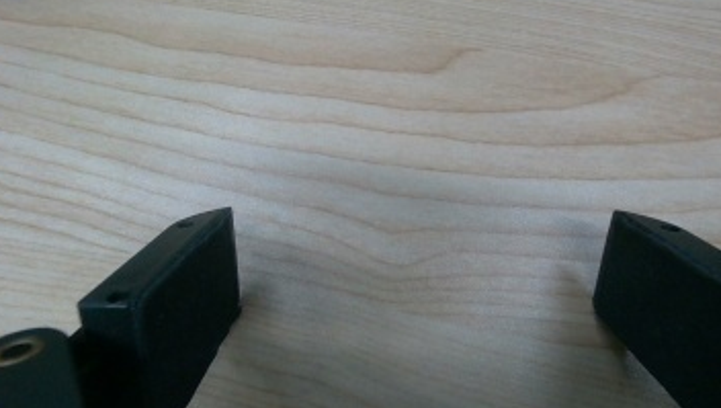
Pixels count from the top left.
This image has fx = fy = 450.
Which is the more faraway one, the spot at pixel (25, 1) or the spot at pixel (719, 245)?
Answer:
spot at pixel (25, 1)
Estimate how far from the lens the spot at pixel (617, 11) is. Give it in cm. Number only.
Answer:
14.6
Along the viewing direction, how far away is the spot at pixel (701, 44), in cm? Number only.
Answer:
13.8
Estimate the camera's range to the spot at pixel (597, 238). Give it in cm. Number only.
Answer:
10.8
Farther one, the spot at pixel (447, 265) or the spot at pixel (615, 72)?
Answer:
spot at pixel (615, 72)
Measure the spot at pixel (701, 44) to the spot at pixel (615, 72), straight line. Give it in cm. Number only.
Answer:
3.3
